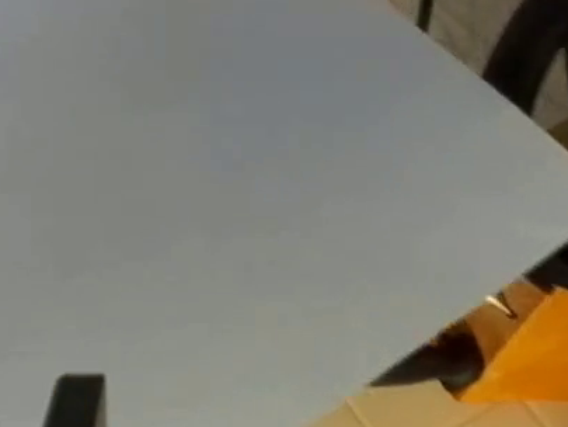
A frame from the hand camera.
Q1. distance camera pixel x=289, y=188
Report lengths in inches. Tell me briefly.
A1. The range from the camera to pixel x=289, y=188 is 18.2 inches.

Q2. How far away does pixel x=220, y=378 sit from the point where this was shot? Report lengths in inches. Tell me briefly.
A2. The depth at pixel x=220, y=378 is 16.3 inches.

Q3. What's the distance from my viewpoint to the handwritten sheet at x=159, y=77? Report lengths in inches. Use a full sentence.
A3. Looking through the camera, the handwritten sheet at x=159, y=77 is about 20.6 inches away.

